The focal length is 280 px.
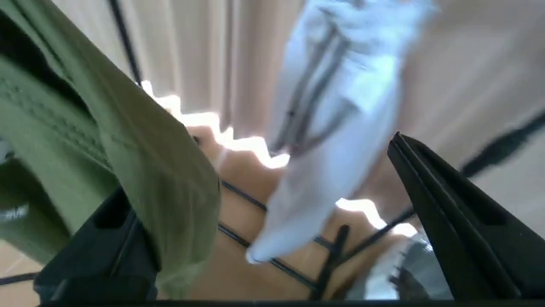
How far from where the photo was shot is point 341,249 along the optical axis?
98.9 centimetres

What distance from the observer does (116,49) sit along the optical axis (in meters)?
0.836

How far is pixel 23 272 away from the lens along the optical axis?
93.1 centimetres

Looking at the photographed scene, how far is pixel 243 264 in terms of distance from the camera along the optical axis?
958 millimetres

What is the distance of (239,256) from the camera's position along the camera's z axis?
969 mm

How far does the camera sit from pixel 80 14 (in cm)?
75.3

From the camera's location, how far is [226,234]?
3.279 feet

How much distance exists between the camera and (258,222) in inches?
40.66
